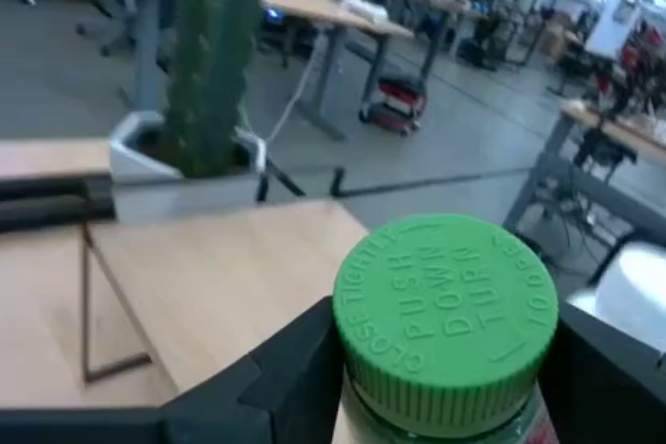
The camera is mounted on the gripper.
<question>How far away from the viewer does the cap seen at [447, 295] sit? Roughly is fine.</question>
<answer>around 3 inches</answer>
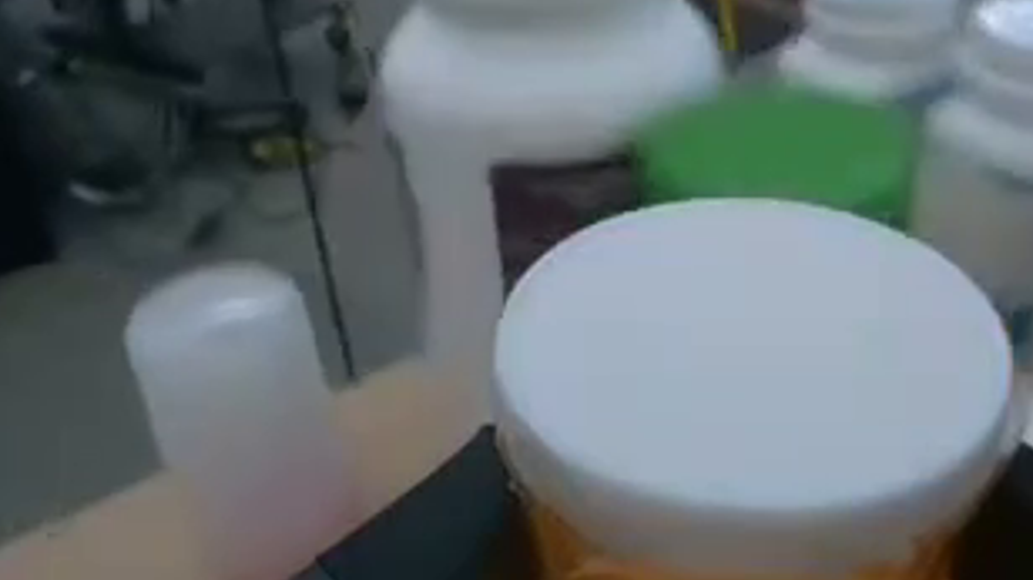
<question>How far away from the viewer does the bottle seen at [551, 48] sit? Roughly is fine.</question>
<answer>around 7 inches</answer>
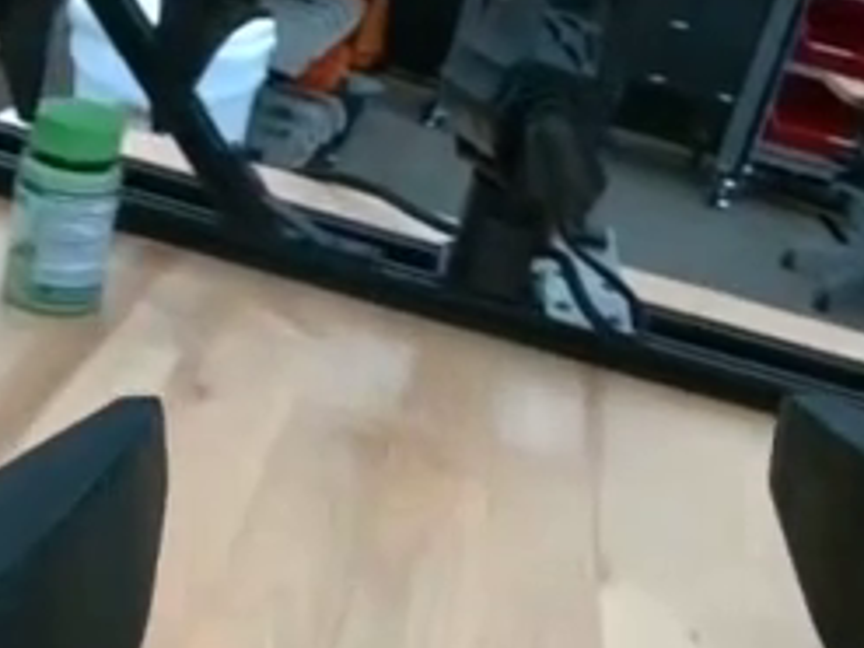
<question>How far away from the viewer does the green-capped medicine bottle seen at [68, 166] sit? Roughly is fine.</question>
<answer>around 21 inches</answer>
